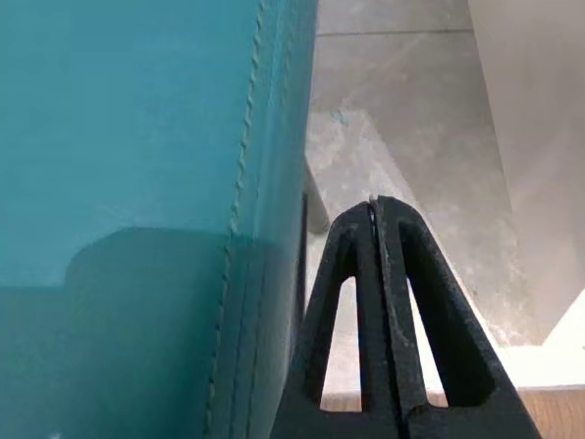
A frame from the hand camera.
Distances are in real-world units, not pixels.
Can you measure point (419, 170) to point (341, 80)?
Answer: They're about 21.2 centimetres apart.
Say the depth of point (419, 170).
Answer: 90.0 centimetres, roughly.
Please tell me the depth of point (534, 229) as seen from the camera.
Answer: It's roughly 76.8 centimetres from the lens.
